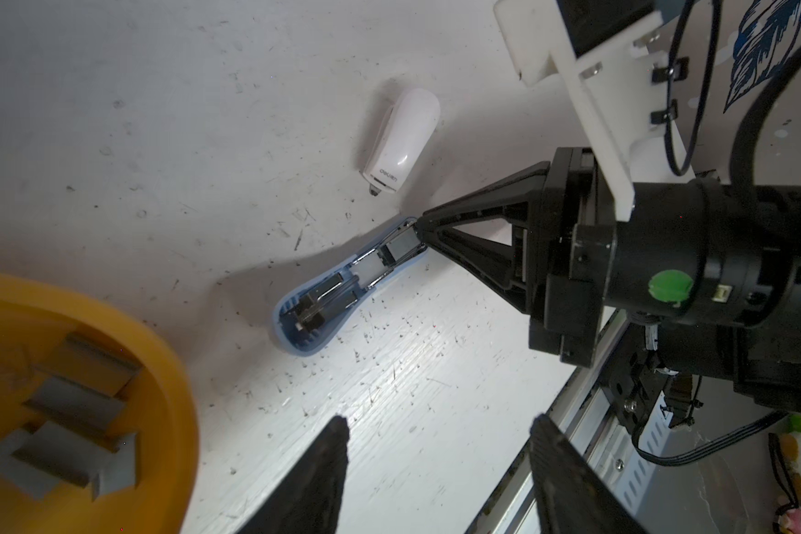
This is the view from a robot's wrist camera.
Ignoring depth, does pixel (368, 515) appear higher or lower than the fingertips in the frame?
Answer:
Lower
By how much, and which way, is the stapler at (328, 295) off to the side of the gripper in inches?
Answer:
Left 2.2 inches
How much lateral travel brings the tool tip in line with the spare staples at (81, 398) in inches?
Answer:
Left 5.3 inches
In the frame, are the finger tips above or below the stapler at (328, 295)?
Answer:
Below
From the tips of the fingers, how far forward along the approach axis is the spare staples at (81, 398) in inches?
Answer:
0.9 inches
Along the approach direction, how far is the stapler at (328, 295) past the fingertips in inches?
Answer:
2.9 inches
